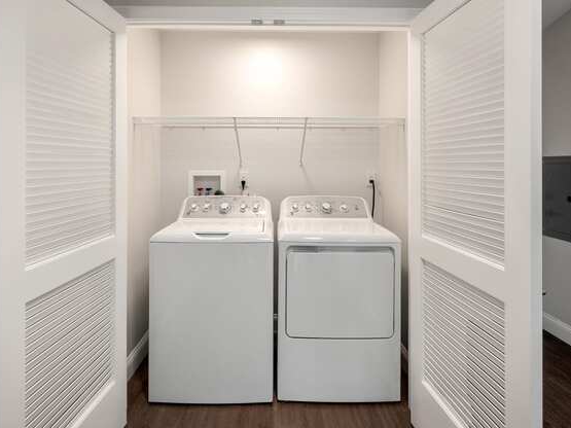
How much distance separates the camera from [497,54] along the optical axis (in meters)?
1.22

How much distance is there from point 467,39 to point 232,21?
1.03m

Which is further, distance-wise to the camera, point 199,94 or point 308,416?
point 199,94

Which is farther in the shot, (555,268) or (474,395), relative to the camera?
(555,268)

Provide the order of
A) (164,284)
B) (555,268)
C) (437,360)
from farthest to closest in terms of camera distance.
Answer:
(555,268)
(164,284)
(437,360)

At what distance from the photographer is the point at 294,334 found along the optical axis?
2023 millimetres

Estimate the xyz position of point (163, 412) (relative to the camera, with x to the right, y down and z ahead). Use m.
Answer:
(-0.64, 1.03, 1.96)

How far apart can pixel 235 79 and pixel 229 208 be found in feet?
3.38

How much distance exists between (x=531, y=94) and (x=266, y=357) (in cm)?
162

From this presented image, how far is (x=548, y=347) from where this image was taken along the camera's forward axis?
7.27 feet

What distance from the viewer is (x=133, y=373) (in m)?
2.30

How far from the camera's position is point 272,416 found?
195 centimetres

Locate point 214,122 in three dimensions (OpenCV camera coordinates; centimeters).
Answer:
(-51, -66, 274)

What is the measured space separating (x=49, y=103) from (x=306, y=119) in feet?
5.59

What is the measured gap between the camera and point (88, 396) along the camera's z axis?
59.5 inches

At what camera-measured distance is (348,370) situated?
2029mm

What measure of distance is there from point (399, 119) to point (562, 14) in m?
0.96

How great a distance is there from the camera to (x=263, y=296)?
198 centimetres

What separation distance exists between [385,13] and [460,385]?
163cm

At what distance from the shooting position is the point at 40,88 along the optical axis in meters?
1.18

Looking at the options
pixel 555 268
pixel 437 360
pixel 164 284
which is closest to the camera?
pixel 437 360

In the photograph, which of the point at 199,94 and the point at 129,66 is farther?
the point at 199,94

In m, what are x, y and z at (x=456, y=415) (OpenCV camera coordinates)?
(0.66, 0.78, 1.50)
